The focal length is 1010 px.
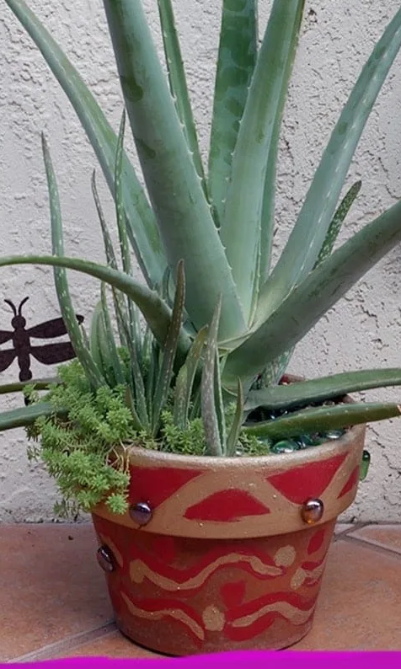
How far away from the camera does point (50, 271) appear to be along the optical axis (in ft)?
4.64

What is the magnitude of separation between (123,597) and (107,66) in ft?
2.33

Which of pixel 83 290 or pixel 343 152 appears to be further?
pixel 83 290

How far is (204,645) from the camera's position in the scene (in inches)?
40.6

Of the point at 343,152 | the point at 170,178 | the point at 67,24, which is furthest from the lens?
the point at 67,24

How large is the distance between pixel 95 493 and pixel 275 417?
24cm

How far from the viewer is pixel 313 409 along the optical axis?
1.07 m

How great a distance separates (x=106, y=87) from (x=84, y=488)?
0.62 m

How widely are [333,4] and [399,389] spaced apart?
0.54m

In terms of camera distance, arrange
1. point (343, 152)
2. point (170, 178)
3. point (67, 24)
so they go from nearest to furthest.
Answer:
point (170, 178) → point (343, 152) → point (67, 24)

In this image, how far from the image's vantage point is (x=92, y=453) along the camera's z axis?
39.5 inches

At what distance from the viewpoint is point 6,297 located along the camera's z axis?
1.40m

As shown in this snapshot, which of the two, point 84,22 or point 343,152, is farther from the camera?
point 84,22

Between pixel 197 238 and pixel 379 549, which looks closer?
pixel 197 238

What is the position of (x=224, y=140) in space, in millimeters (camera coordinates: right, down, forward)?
(27, -219, 1138)

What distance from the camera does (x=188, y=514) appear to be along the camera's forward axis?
0.97 meters

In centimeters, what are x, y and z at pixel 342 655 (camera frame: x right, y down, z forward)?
(15, 34, 106)

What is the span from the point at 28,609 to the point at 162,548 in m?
0.27

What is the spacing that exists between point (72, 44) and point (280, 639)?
82cm

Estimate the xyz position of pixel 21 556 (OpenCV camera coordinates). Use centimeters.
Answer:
(-24, 29, 134)

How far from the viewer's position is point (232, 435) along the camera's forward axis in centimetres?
99

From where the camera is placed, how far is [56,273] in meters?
1.08

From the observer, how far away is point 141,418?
1022 millimetres
